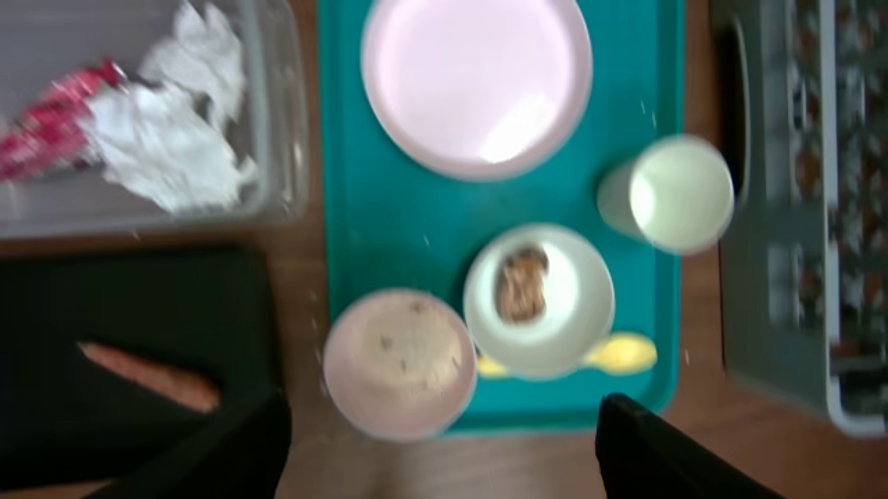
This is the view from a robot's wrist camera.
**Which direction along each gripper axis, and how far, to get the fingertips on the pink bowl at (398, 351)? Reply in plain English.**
Using the gripper's own axes, the move from the fingertips to the pink bowl at (398, 351) is 3.9 cm to the left, 17.5 cm down and 23.8 cm forward.

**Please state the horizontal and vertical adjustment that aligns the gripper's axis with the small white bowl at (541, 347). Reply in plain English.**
Move 8.4 cm to the right and 17.4 cm down.

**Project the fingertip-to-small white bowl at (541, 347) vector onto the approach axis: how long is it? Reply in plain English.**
Estimated 24.2 cm.

